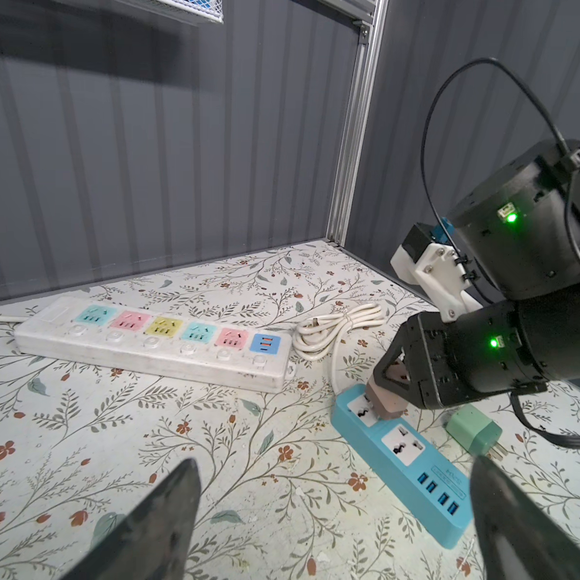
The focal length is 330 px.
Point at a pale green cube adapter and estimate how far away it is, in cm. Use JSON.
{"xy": [474, 429], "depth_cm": 36.0}
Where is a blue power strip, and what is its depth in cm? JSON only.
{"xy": [419, 474], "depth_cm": 30.1}
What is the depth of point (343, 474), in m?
0.320
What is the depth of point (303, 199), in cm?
78.1
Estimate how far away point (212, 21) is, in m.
0.391
